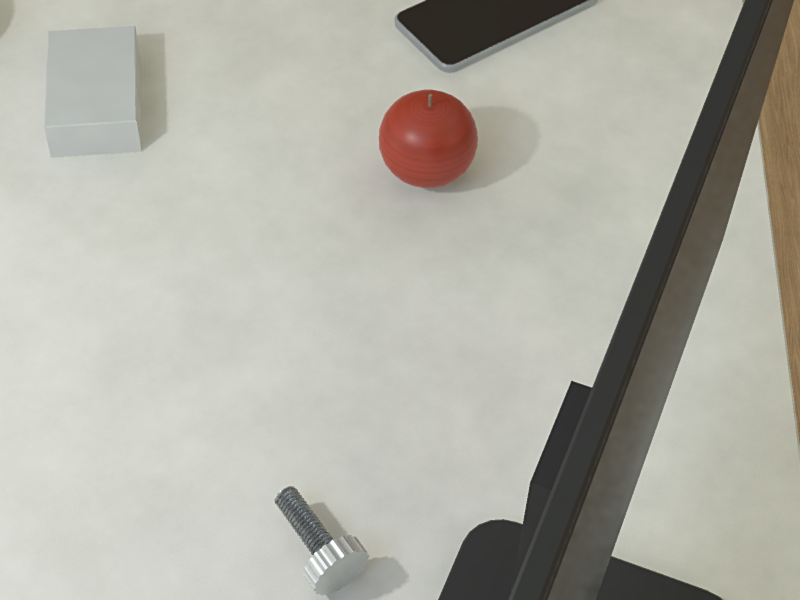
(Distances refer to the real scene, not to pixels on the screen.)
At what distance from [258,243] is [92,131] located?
151 mm

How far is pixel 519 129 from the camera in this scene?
3.693 feet

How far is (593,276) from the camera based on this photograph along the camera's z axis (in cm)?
103.8

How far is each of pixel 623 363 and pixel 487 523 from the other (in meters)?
0.50

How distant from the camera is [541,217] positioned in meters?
1.07

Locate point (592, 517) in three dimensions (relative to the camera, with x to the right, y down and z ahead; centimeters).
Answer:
(6.0, 6.8, 46.6)

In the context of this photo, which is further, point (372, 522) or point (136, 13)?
point (136, 13)

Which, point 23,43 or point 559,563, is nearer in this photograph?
point 559,563

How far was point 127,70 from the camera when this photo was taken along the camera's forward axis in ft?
3.64

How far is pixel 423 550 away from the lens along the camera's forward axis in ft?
2.96

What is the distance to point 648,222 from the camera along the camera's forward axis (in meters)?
1.07

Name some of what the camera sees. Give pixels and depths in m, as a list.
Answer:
- bolt [325,550]: 0.858 m

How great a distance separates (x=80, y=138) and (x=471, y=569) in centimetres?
43.8

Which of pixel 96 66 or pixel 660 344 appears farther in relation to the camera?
pixel 96 66

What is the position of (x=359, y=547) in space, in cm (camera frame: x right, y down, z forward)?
(-2.3, 14.3, 86.5)

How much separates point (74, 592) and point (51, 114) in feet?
1.22

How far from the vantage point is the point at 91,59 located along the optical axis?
111.6 cm

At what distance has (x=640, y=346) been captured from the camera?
431 millimetres
